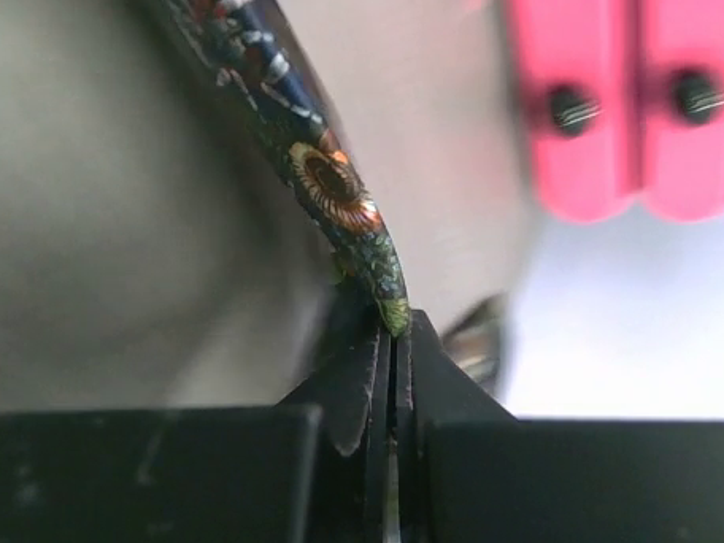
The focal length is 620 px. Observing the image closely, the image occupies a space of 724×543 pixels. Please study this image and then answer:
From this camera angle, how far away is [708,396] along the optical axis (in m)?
0.41

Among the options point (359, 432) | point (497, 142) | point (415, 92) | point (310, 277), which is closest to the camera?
point (359, 432)

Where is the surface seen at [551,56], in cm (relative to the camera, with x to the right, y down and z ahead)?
(9.6, -10.9, 30.4)

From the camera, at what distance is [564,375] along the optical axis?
44.6cm

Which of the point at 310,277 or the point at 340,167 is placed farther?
the point at 310,277

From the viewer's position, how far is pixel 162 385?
6.17 inches

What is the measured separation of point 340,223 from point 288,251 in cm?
6.6

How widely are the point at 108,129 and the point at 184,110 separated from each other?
21 millimetres

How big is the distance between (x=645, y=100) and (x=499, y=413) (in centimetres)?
27.7

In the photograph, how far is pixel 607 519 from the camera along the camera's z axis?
3.1 centimetres

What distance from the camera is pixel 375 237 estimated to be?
0.399ft

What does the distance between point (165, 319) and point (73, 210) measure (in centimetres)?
3.6

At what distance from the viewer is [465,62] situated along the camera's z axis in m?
0.28

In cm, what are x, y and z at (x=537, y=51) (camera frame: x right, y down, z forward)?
(8.9, -11.1, 30.5)

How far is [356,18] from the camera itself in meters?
0.21

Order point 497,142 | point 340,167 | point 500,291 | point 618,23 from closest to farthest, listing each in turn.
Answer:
point 340,167, point 618,23, point 497,142, point 500,291

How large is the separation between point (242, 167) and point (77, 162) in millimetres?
45

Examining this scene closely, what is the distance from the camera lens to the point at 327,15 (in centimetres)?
19.4

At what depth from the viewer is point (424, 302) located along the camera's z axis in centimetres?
27.9

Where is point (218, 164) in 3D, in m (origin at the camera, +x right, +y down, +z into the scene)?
(-0.037, -0.028, 0.162)

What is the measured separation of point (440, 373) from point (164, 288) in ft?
0.27

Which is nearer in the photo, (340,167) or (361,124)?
(340,167)

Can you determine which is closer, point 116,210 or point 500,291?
point 116,210
